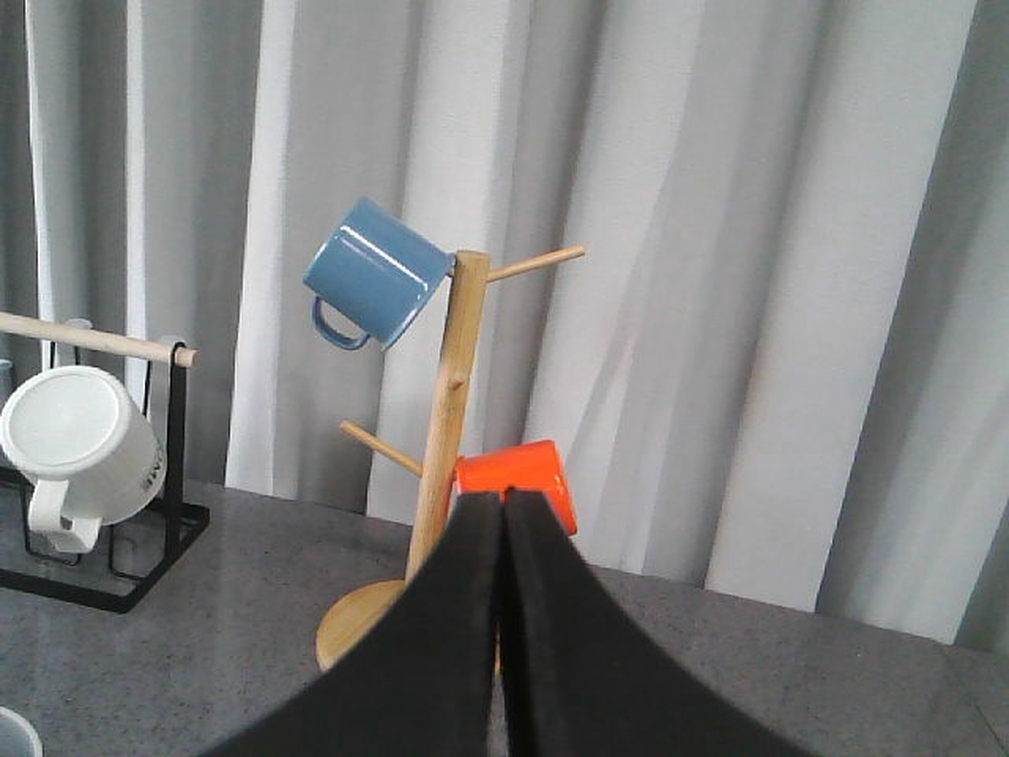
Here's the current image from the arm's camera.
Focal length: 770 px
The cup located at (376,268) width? I'd say 6.7 cm.
